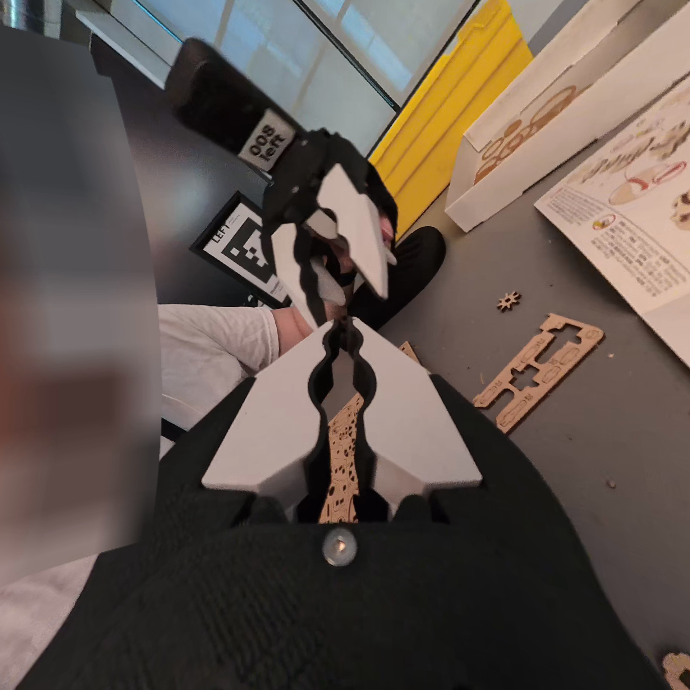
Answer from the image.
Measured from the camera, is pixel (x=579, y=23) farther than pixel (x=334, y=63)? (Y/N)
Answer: N.
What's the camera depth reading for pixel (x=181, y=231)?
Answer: 1.39 meters.
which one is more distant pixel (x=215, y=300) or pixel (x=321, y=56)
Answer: Pixel (x=321, y=56).
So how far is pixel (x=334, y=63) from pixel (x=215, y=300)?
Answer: 2.14 meters.
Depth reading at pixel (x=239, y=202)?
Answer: 0.88 meters.
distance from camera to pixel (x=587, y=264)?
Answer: 0.16 meters.
